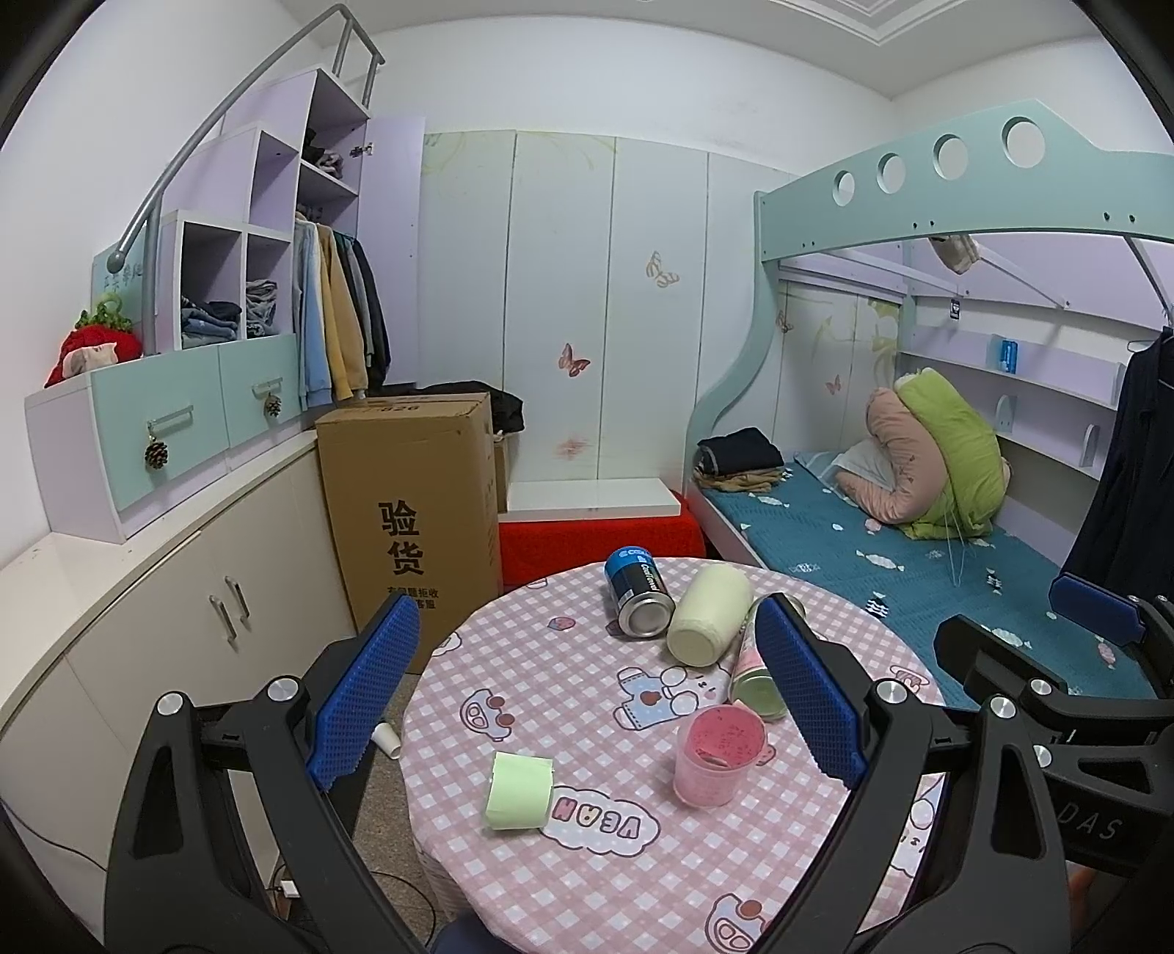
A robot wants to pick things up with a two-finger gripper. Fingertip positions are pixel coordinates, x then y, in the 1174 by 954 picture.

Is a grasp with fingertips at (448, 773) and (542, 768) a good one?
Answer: No

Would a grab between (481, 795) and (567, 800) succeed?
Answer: Yes

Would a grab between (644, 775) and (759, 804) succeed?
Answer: No

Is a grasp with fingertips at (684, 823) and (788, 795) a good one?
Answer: No

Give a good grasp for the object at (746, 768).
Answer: [[662, 740], [770, 768]]

